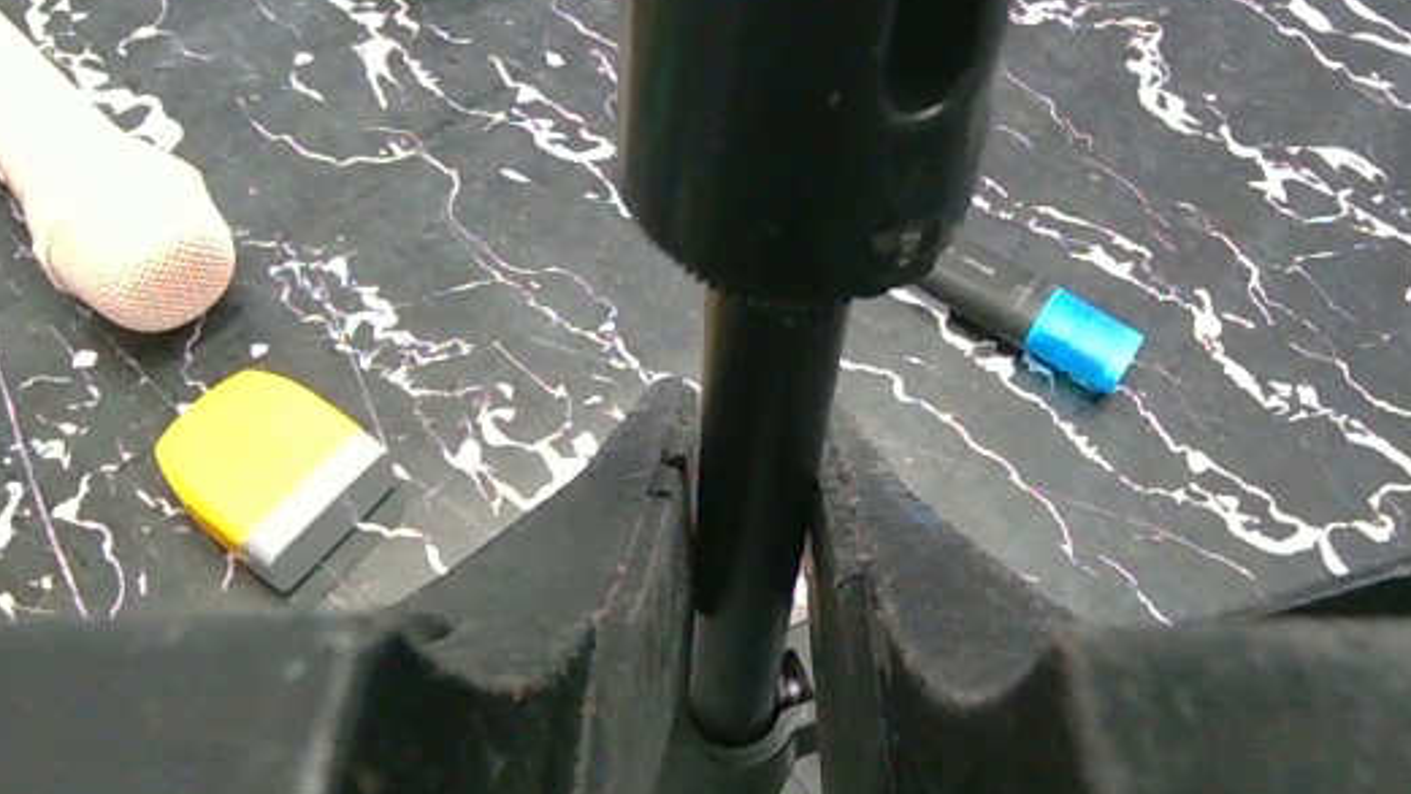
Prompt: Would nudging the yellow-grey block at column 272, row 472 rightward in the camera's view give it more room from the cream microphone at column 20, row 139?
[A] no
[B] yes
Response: B

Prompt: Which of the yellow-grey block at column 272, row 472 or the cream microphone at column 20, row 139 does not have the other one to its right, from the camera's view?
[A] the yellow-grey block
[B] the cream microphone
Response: A

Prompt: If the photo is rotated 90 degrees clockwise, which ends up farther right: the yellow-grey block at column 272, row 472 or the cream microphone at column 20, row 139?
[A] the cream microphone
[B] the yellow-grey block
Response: A

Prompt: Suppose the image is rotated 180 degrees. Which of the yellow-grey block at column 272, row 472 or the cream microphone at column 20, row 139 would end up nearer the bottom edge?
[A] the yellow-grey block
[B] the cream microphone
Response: B

